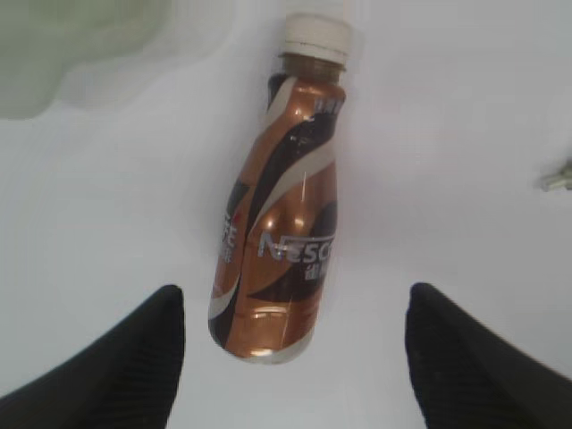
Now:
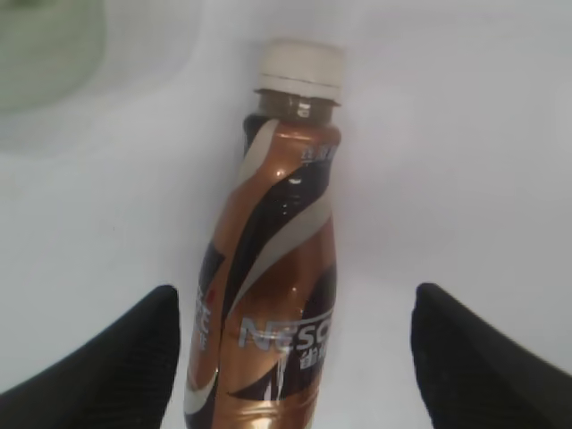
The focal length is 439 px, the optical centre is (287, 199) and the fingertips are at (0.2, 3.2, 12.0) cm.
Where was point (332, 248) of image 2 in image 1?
[334, 188]
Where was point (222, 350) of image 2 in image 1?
[244, 260]
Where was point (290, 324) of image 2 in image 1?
[299, 240]
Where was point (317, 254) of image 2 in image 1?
[322, 188]
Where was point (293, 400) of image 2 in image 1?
[297, 307]
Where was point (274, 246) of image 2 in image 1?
[289, 176]
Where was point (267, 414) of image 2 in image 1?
[276, 313]
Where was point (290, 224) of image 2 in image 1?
[302, 161]
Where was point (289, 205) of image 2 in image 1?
[302, 146]
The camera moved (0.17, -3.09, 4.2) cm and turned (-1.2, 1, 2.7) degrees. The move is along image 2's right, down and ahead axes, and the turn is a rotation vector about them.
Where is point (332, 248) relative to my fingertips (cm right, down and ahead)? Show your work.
Same point in image 1: (334, 188)
Lens distortion: small
Without the rotation = (334, 188) rotated by (1.2, -1, -2.7) degrees = (326, 177)
Shift in y = 177 − 248 = -71 px
Pixels from centre = 177 − 199 = -22 px
Depth = (focal length × move down − pixels from centre × move ahead) / shift = (439 × (-3.09) − (-22) × 4.2) / (-71) = (-1356.51 − (-92.4)) / (-71) = -1264.11 / (-71) = 17.8 cm
Right of the camera = (x − centre x) × depth / focal length = (332 − 287) × 17.8 / 439 = 1.8 cm
Down from the camera = (y − centre y) × depth / focal length = (248 − 199) × 17.8 / 439 = 2.0 cm
Offset = (right, down, depth) − fingertips = (1.8, 2.0, 17.8) − (0.2, 3.2, 12.0) = (1.6, -1.2, 5.8) cm
Is that point where the fingertips would close? no
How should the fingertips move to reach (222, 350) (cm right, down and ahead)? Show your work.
Same point in image 1: (244, 260)
Lens distortion: small
Without the rotation = (244, 260) rotated by (1.2, -1, -2.7) degrees = (239, 253)
Shift in y = 253 − 350 = -97 px
Pixels from centre = 253 − 199 = 54 px
Depth = (focal length × move down − pixels from centre × move ahead) / shift = (439 × (-3.09) − 54 × 4.2) / (-97) = (-1356.51 − 226.8) / (-97) = -1583.31 / (-97) = 16.3 cm
Right of the camera = (x − centre x) × depth / focal length = (222 − 287) × 16.3 / 439 = -2.4 cm
Down from the camera = (y − centre y) × depth / focal length = (350 − 199) × 16.3 / 439 = 5.6 cm
Offset = (right, down, depth) − fingertips = (-2.4, 5.6, 16.3) − (0.2, 3.2, 12.0) = (-2.6, 2.4, 4.3) cm
Is that point where the fingertips would close? no
